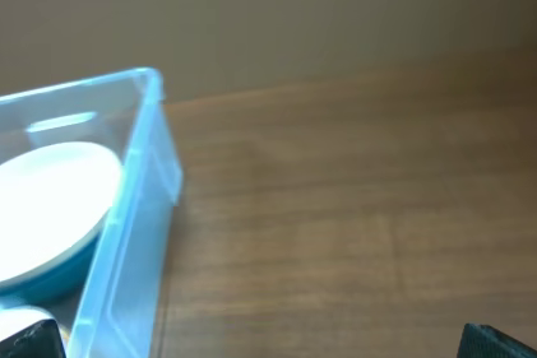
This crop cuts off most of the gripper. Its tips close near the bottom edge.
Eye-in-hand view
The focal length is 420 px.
[INFO] the container at (103, 108) forward separation from the fingertips along the gripper's pointing direction (cm): 39.6
[INFO] gripper lateral delta to the container at (103, 108) (cm): 19.6 to the left
